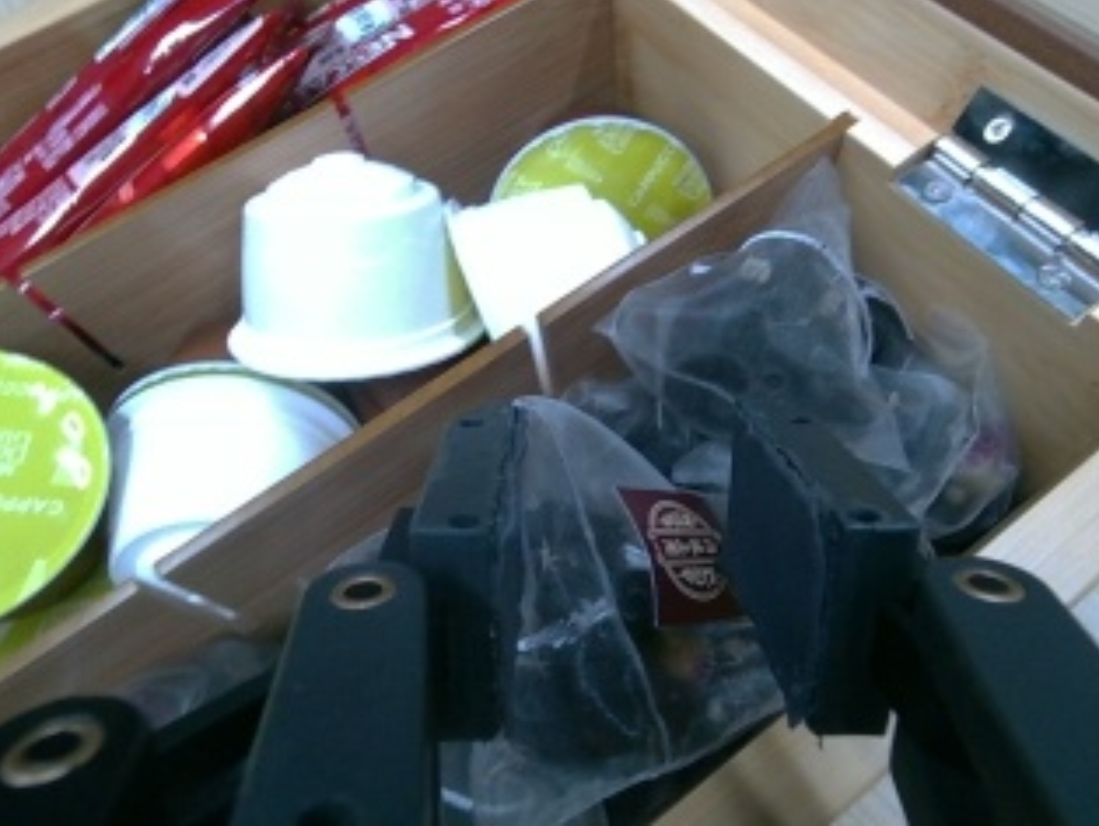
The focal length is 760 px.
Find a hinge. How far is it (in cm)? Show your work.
Position in the image: (1062, 222)
Edge pixels: (996, 260), (1076, 150)
Apparent span = sqrt((1076 - 996)^2 + (260 - 150)^2) = 136 px
True span ≈ 2.1 cm
Depth = focal length * true span / apparent span = 760 * 2.1 / 136 = 11.7 cm
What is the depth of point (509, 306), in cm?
13.6
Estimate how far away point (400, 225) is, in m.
0.138
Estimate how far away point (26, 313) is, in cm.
14.5
